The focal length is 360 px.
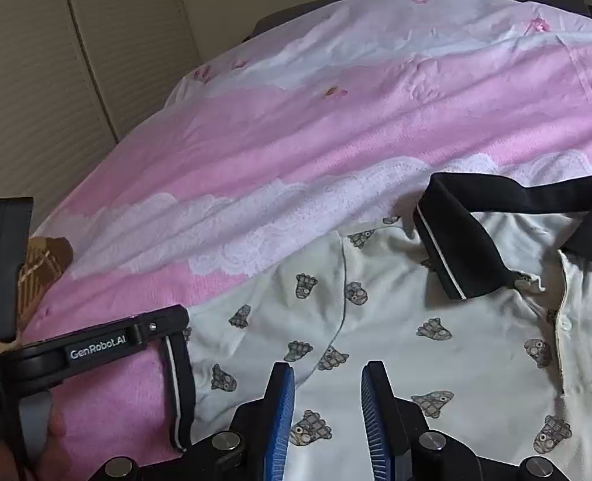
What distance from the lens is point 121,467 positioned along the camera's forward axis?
6.4cm

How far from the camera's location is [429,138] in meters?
0.338

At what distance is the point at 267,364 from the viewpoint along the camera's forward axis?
218mm

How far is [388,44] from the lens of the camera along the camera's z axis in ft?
1.817

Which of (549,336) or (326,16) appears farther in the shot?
(326,16)

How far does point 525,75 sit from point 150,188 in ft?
1.712

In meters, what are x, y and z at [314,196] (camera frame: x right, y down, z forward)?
(0.016, -0.039, 0.323)

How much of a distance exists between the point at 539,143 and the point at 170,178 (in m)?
0.442

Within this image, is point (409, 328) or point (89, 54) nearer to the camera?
point (409, 328)

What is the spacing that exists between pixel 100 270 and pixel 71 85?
1367mm

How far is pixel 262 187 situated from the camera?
369 mm

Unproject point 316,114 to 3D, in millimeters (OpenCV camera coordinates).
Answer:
(26, -171, 469)

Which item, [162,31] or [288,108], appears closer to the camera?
[288,108]

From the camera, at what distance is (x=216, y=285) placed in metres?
0.297

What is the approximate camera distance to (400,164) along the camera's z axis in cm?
31.2

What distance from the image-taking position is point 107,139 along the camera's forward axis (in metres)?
1.475

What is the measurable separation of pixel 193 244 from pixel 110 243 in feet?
0.508

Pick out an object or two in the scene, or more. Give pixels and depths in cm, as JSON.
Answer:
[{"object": "brown plaid cloth", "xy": [35, 271], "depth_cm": 41.4}, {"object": "small cream polo shirt", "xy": [468, 359], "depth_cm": 17.8}, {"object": "pink bedspread", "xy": [322, 131], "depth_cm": 43.3}, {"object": "black collar", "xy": [520, 197], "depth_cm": 24.1}]
